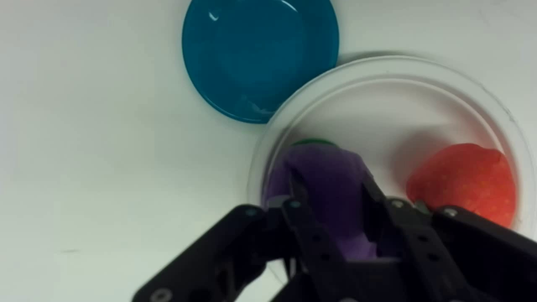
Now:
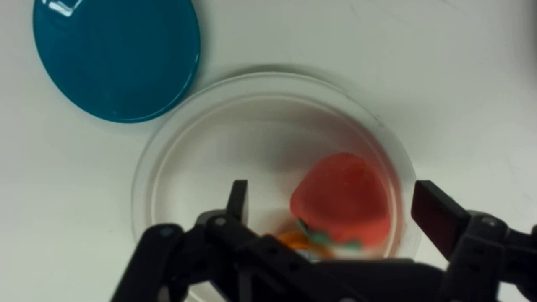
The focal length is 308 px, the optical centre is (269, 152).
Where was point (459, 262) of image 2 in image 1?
on the gripper
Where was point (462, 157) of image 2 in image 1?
out of view
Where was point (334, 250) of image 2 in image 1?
hidden
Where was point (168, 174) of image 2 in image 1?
hidden
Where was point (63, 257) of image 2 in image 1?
hidden
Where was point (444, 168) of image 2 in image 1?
out of view
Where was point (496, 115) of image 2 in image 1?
out of view
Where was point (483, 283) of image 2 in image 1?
on the gripper
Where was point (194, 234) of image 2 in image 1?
on the gripper
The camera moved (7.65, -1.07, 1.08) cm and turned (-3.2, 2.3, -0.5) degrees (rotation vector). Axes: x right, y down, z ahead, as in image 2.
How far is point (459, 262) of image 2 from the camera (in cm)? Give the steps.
Same point in image 1: it moves with the camera, so can't triangulate
Estimated depth ~ 8.6 cm
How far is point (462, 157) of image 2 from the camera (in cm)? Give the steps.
Same point in image 1: out of view, so can't triangulate
Estimated depth ~ 19.7 cm
